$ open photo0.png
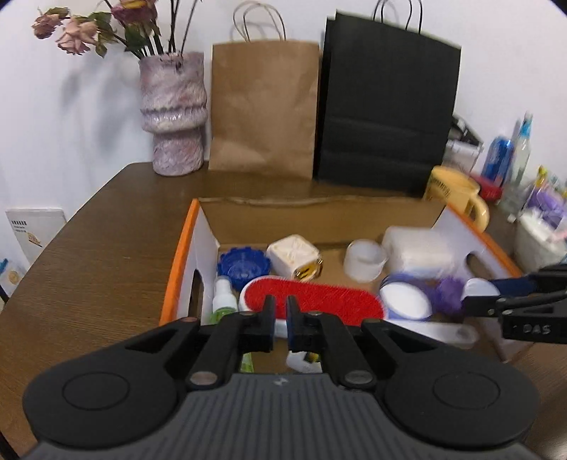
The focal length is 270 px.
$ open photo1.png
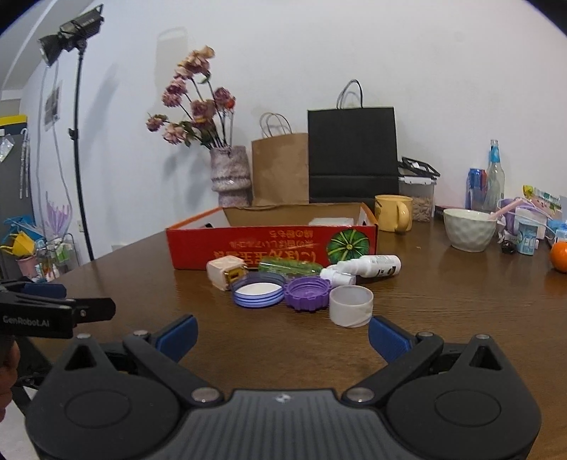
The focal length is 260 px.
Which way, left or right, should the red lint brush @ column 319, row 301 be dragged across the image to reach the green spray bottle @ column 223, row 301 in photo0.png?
Left.
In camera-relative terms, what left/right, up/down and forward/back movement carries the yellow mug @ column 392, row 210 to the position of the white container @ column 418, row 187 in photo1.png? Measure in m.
Right 0.120 m, up 0.082 m, forward 0.082 m.
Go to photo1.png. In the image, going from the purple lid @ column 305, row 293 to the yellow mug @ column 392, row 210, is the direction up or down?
Up.
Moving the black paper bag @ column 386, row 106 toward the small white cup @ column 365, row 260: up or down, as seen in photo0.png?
Down.
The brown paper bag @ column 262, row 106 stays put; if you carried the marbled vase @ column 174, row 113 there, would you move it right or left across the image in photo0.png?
Right.
